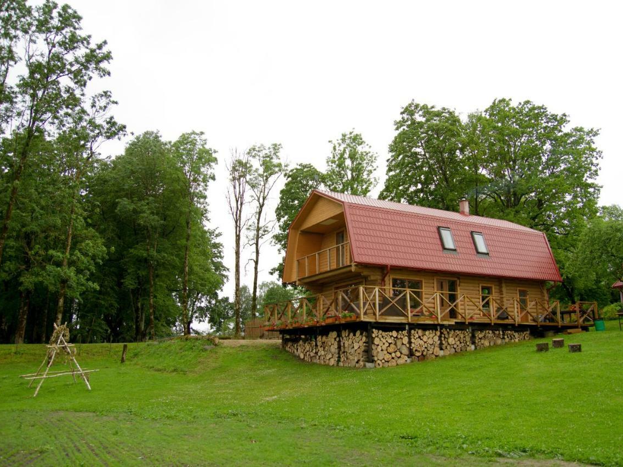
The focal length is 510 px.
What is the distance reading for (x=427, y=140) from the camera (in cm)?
3424

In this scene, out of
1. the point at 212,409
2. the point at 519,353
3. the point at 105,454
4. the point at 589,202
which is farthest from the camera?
the point at 589,202

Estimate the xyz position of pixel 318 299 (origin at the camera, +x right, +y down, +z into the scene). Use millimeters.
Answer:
(306, 2824, 21670)

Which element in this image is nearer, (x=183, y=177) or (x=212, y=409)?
(x=212, y=409)

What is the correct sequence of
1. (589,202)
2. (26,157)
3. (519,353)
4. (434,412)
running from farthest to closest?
1. (589,202)
2. (26,157)
3. (519,353)
4. (434,412)

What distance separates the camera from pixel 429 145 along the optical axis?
34.0m

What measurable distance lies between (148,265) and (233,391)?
22.4 meters

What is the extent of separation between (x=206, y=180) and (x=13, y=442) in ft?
91.2

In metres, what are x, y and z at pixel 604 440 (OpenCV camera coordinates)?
(4.57, 3.23, 7.86)

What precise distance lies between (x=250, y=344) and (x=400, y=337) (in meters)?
9.48

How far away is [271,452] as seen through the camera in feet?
27.8

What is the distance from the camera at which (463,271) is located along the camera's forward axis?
2199 cm

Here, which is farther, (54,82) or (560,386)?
(54,82)

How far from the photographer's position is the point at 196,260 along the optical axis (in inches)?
1495

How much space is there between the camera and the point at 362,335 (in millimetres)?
19499

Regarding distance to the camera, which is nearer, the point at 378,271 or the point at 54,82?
the point at 378,271

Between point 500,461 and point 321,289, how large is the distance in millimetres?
18079

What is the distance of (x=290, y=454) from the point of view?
834 cm

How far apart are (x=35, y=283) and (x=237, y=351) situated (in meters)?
16.5

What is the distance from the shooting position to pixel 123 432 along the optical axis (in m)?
10.2

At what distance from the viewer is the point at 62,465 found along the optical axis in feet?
25.6

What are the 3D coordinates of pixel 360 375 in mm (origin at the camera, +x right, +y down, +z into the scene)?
(1655, 4829, 17223)

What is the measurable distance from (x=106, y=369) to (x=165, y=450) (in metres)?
16.5
